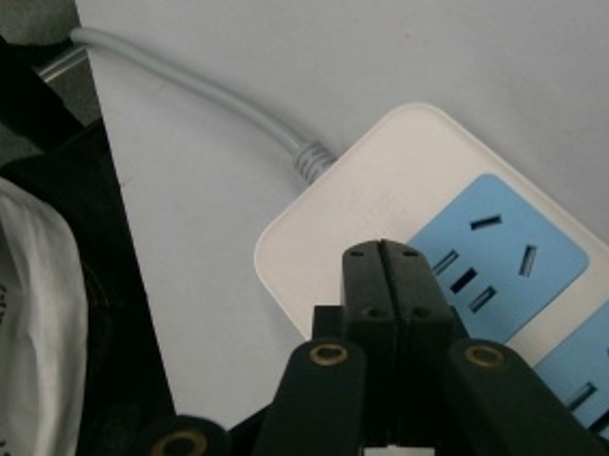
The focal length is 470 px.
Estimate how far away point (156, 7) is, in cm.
22.2
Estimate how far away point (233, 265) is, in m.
0.172
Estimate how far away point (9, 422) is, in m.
0.268
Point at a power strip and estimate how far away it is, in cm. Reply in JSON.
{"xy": [547, 295], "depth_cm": 10.9}
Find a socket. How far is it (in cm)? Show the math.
Position in the image: (504, 259)
Edges: (448, 207), (542, 308)
Size in pixels = sqrt((542 - 448)^2 + (308 - 207)^2) = 138 px
True size: about 3.3 cm
Depth = focal length * true size / size in pixels = 470 * 3.3 / 138 = 11.2 cm
